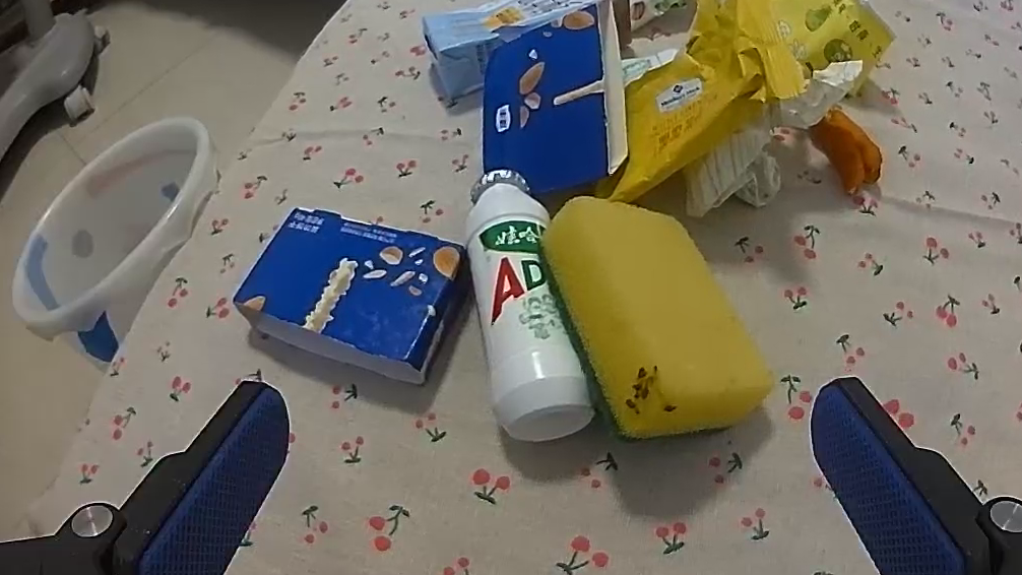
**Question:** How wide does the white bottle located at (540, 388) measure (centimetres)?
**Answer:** 2.8 centimetres.

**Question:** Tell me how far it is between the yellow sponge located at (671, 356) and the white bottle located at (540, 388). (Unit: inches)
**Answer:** 1.8 inches.

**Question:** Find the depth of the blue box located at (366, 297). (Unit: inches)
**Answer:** 9.4 inches.

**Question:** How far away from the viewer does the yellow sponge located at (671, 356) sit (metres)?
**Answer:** 0.185 metres.

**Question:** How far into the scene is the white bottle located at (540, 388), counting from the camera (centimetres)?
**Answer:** 19.9 centimetres.

